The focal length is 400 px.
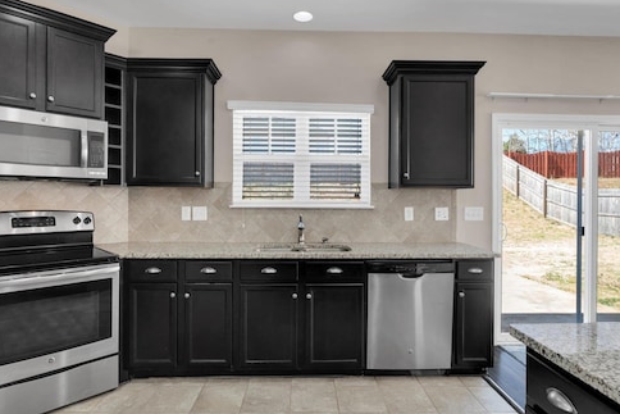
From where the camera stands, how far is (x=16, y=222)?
8.86 ft

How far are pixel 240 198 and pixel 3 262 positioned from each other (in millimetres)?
1779

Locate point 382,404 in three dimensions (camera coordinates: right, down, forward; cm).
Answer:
(47, 129, 267)

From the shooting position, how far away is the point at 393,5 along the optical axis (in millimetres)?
3170

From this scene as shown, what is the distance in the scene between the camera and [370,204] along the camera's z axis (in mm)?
3678

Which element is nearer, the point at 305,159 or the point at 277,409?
the point at 277,409

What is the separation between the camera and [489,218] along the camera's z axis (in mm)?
3750

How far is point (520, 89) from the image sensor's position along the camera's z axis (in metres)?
3.73

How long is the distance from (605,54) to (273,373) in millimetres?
4096

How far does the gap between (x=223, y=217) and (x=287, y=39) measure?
5.65ft

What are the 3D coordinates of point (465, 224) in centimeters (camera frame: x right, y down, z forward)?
(144, 16, 374)

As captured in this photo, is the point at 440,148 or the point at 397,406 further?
the point at 440,148

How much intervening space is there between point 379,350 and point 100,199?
8.58 feet

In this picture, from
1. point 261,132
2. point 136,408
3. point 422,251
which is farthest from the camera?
point 261,132

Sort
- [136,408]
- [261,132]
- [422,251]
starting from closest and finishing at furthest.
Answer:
[136,408] < [422,251] < [261,132]

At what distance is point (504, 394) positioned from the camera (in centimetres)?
283

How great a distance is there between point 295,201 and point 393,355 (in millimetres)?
1504

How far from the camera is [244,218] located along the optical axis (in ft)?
11.9

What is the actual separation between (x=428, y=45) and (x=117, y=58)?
269 centimetres

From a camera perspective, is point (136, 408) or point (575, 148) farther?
point (575, 148)

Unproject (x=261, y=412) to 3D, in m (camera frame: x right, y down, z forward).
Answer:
(-0.30, 1.29, 2.56)

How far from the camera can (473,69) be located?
3.25 metres

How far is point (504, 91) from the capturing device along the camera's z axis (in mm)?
3726
